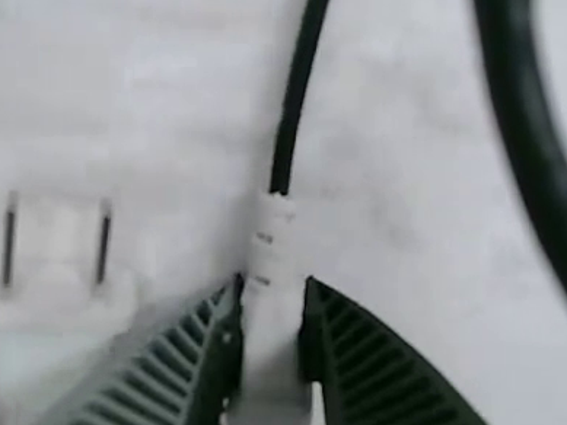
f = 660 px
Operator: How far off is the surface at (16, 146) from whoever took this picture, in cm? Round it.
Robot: About 10 cm
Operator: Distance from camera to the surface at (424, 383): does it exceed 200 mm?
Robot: No
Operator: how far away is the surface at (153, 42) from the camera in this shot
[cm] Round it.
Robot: About 9 cm
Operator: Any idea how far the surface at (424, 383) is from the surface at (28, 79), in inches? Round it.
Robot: About 3 in
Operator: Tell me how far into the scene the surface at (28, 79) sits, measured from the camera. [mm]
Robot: About 92 mm
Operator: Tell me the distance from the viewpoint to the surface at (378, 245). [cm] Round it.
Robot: About 14 cm
